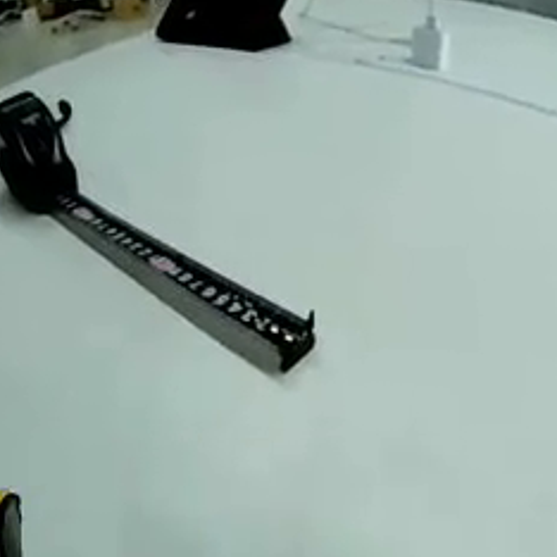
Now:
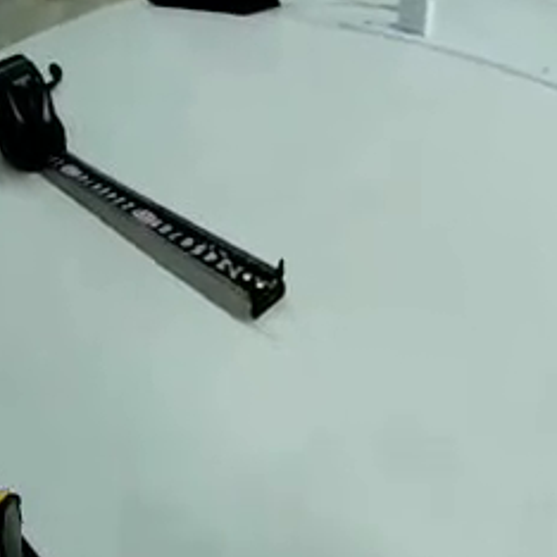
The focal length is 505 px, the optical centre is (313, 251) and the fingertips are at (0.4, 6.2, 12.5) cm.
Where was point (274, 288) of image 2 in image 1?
[303, 341]
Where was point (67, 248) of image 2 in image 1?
[81, 294]
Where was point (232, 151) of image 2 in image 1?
[250, 194]
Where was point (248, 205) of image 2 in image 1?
[270, 251]
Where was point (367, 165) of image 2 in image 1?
[389, 206]
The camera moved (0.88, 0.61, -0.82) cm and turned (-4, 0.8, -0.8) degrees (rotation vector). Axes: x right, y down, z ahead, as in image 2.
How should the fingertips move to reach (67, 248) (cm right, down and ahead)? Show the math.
Match in image 1: (81, 294)
Lens distortion: too large to triangulate
Estimated depth ≈ 28.0 cm
Right of the camera ≈ -14.9 cm
Down from the camera ≈ -0.2 cm
Offset = (right, down, depth) - fingertips = (-14.9, -0.2, 28.0) - (0.4, 6.2, 12.5) = (-15.3, -6.4, 15.5) cm
Between the fingers? no
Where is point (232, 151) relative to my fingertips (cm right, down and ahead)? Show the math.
Match in image 1: (250, 194)
Lens distortion: too large to triangulate
Estimated depth ≈ 35.0 cm
Right of the camera ≈ -5.8 cm
Down from the camera ≈ -7.1 cm
Offset = (right, down, depth) - fingertips = (-5.8, -7.1, 35.0) - (0.4, 6.2, 12.5) = (-6.2, -13.3, 22.5) cm
Between the fingers? no
